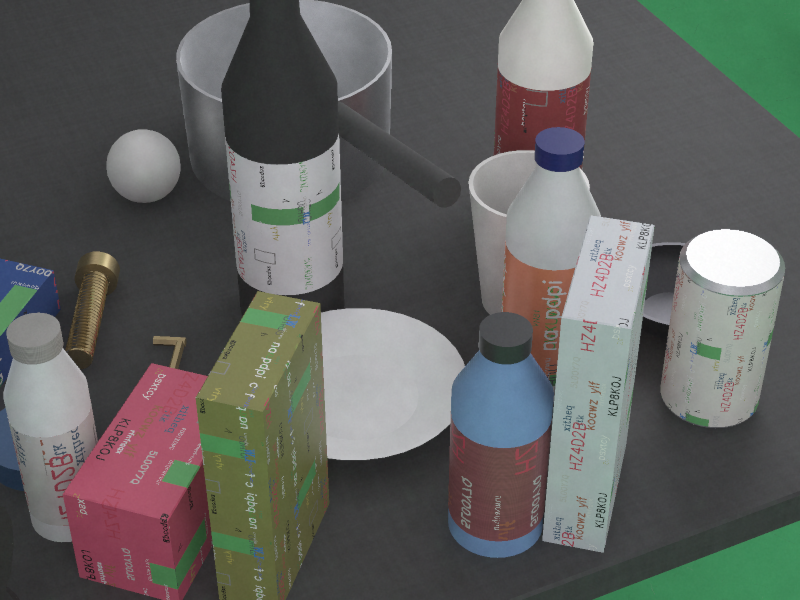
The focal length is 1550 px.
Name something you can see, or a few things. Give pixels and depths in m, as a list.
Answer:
- bottle (499, 442): 0.882 m
- box (145, 492): 0.886 m

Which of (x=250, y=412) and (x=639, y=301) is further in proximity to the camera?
(x=639, y=301)

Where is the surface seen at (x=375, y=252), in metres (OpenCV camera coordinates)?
(-0.019, -0.036, 1.178)

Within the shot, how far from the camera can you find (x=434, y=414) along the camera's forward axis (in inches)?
40.29

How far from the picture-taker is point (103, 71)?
4.526 ft

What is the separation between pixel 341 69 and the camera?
1311 millimetres

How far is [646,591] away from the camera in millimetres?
1776

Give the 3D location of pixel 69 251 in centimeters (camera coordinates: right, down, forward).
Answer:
(-25.2, -3.7, 117.9)

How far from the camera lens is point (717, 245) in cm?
98.5

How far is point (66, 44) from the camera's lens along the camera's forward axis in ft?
4.64

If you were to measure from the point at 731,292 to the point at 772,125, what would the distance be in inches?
15.79

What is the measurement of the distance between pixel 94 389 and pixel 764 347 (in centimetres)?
45.0

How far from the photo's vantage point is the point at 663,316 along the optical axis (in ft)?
3.65

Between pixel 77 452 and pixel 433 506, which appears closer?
pixel 77 452

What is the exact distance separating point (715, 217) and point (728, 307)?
0.869 feet

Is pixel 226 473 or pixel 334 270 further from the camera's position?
pixel 334 270

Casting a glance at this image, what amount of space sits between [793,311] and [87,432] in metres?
0.52

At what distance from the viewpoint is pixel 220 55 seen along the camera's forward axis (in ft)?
4.22
